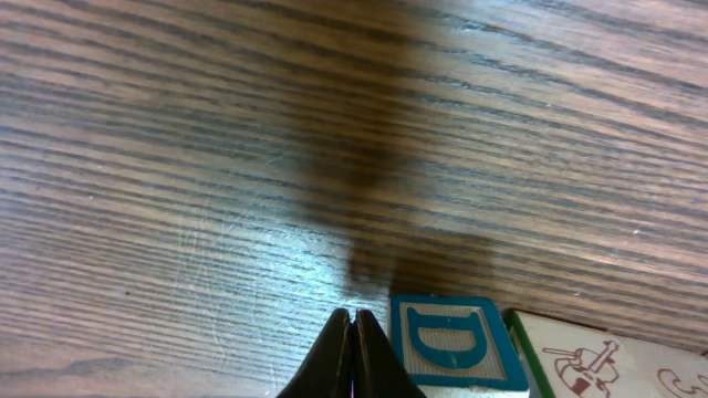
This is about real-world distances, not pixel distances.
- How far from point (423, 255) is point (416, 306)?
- Approximately 1.4 centimeters
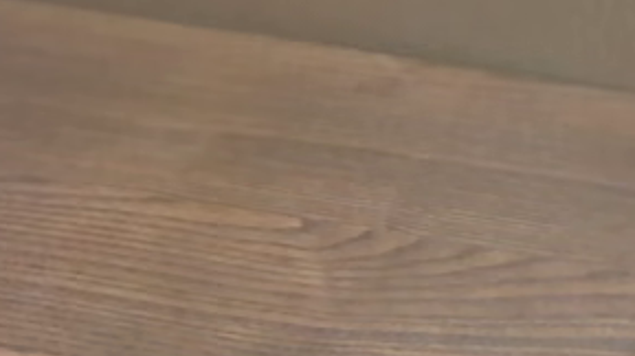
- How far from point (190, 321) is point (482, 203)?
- Approximately 19.0 centimeters
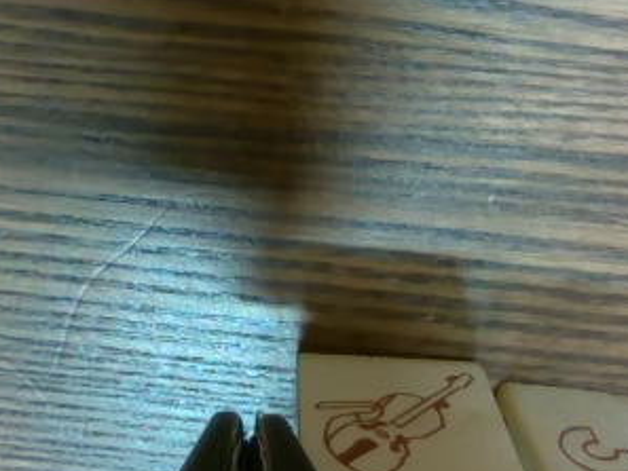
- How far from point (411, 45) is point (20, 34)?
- Approximately 5.5 centimeters
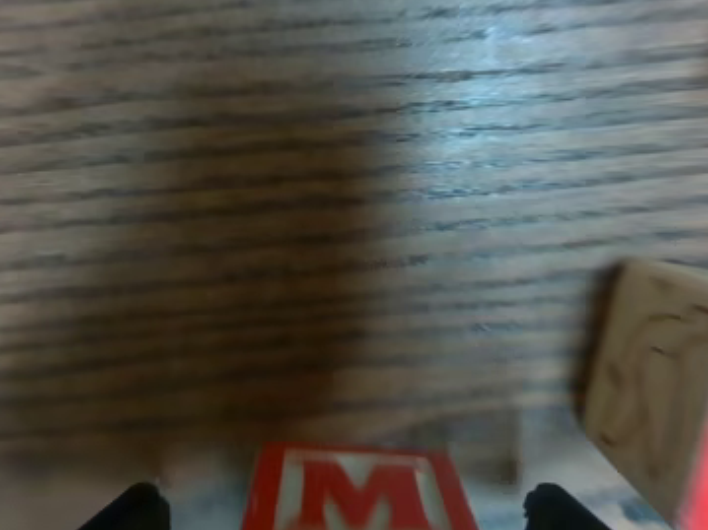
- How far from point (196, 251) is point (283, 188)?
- Approximately 1.6 centimeters
